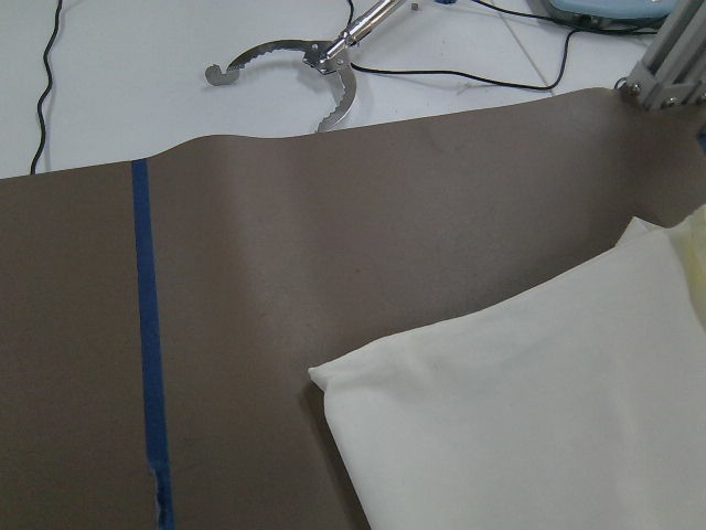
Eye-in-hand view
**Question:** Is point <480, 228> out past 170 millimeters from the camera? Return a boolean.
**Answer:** true

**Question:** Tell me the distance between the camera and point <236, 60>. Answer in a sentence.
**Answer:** In this image, the depth of point <236, 60> is roughly 533 millimeters.

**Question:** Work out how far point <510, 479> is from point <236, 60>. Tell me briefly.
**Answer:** Straight-line distance, point <510, 479> to point <236, 60>: 470 millimeters.

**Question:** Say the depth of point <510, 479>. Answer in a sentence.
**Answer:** In camera coordinates, point <510, 479> has a depth of 250 millimeters.

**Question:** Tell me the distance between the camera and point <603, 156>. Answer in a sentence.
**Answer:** The z-distance from the camera to point <603, 156> is 367 millimeters.

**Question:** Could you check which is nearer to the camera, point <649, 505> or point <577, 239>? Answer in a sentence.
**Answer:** For point <649, 505> versus point <577, 239>, closer to the camera is point <649, 505>.

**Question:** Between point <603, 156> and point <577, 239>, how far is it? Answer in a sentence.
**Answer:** The real-world distance between point <577, 239> and point <603, 156> is approximately 81 millimeters.

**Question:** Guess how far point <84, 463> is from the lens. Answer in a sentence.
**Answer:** Measured from the camera, point <84, 463> is 244 millimeters away.

